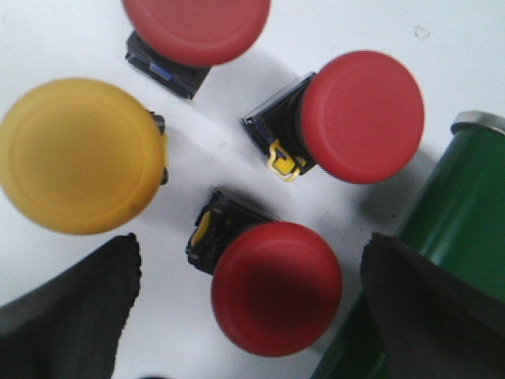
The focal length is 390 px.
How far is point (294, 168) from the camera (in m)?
0.15
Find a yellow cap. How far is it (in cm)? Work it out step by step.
Pixel: (83, 148)
Endpoints: (82, 79), (82, 233)
Apparent size = 233 - 79 = 154 px
Real size: about 3.7 cm
Depth = focal length * real size / apparent size = 390 * 3.7 / 154 = 9.4 cm
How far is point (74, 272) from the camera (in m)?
0.09
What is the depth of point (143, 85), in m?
0.17
